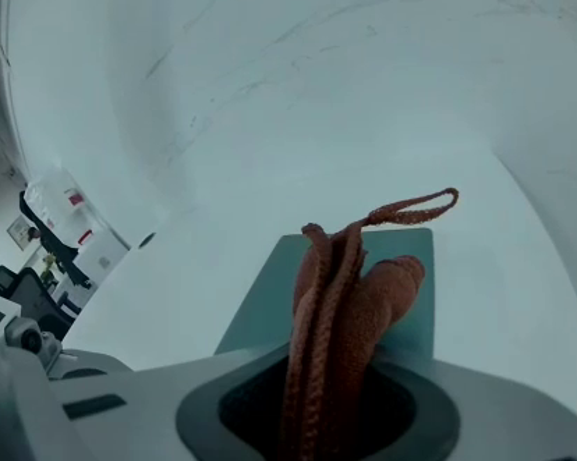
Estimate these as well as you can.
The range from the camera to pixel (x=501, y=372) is 6.0 centimeters.
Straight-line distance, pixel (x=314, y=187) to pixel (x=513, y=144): 27.9 centimeters.
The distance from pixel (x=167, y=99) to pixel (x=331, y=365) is 47.8 centimeters.
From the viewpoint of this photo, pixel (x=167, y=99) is 35.1 centimeters away.
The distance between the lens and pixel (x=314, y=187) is 30.2 centimeters.
